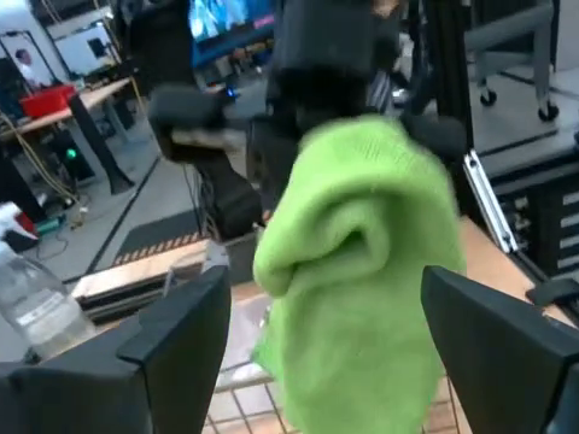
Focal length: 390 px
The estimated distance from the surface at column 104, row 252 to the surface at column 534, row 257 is 292.8 centimetres.
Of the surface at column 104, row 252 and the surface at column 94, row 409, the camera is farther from the surface at column 104, row 252.
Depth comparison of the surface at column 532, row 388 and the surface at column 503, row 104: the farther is the surface at column 503, row 104.
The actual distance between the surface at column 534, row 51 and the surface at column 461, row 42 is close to 254.0 centimetres.
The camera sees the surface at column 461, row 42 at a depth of 49.8 centimetres.
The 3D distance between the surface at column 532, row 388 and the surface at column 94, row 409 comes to 6.8 centimetres.
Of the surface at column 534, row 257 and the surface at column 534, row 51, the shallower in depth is the surface at column 534, row 257.
